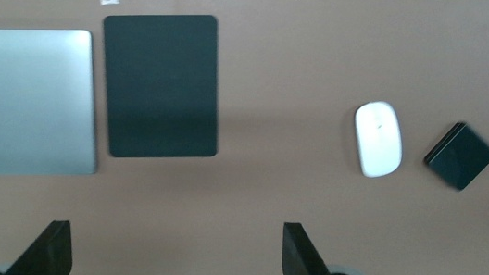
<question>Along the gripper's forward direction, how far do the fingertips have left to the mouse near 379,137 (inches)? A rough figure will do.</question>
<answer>14 inches.</answer>
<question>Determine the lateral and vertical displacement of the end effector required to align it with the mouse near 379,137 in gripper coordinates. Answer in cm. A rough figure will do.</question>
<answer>27 centimetres right and 3 centimetres down.</answer>
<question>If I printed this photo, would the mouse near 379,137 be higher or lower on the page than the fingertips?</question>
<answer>Higher.</answer>
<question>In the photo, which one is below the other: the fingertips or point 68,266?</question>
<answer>Point 68,266.</answer>
